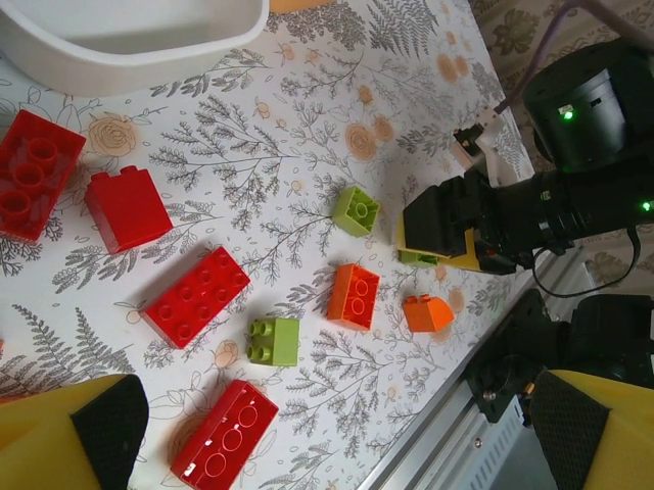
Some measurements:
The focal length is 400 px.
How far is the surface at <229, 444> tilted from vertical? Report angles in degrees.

88 degrees.

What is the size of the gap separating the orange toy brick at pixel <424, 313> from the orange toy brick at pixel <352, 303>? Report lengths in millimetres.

53 millimeters.

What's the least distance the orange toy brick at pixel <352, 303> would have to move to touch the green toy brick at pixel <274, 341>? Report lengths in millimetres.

45 millimeters.

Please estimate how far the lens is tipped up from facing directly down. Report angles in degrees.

39 degrees.

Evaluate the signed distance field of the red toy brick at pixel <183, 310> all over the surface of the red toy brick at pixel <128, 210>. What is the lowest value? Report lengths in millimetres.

29 millimeters.

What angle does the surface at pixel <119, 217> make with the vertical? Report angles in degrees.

89 degrees.

